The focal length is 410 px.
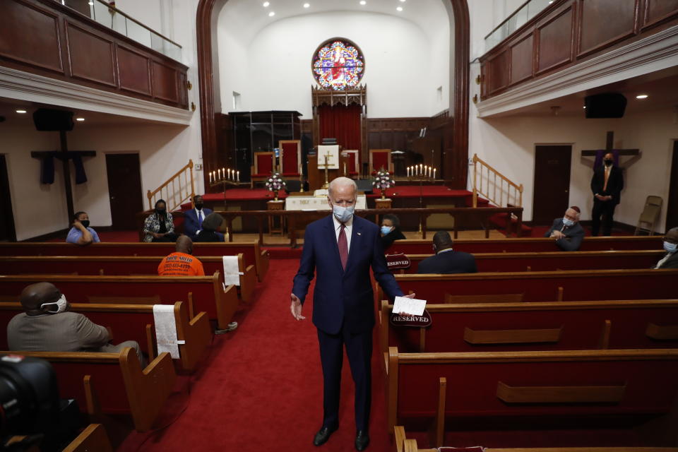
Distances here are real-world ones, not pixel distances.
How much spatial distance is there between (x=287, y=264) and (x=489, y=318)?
162 inches

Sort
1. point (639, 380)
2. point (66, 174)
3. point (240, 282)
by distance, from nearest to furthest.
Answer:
1. point (639, 380)
2. point (240, 282)
3. point (66, 174)

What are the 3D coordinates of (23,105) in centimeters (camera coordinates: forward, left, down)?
(602, 461, -176)

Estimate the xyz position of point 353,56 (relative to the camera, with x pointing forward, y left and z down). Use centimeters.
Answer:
(1375, -48, -566)

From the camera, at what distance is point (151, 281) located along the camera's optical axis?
11.3ft

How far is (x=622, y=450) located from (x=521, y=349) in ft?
4.49

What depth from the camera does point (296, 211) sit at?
6914 mm

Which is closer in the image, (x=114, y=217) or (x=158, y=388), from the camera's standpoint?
(x=158, y=388)

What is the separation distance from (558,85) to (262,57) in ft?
33.5

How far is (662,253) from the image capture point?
4.18 m

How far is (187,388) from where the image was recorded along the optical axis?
2973 mm

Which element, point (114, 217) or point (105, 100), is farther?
point (114, 217)

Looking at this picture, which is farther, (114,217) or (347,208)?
(114,217)

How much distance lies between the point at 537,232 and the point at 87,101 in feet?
30.0

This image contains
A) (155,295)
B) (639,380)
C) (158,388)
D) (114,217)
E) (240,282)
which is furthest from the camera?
(114,217)

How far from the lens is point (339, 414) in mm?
2670

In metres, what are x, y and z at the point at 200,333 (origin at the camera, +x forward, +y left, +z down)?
(3.08, 1.04, 0.81)

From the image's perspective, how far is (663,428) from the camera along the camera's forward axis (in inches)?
84.1

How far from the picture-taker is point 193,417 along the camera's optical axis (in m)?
2.68

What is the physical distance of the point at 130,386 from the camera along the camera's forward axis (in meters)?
2.13

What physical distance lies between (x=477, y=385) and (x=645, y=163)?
28.6 feet

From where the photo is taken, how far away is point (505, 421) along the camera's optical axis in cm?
238

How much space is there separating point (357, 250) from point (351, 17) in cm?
1321
